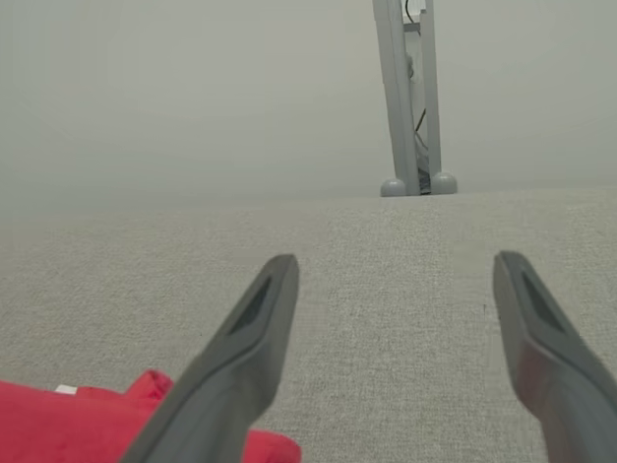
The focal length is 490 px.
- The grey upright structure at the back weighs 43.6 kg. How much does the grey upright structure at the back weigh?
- 43.6 kg
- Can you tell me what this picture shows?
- Two grey gripper fingers reach over a grey textured surface, with some red fabric at the lower left and grey uprights standing in front of a pale wall.
- What is the distance between the camera and pixel (559, 127)?
- 630 mm
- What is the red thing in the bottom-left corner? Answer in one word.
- Fabric
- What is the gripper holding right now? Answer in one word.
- Nothing
- Let me know the depth of pixel (574, 411).
- 65 mm
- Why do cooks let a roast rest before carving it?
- Resting helps the meat keep more of its juices when it is cut.
- Less than 400 mm between the lens and the grey post @ (404, 30)? Write 1 for yes and 0 for no.
- 0
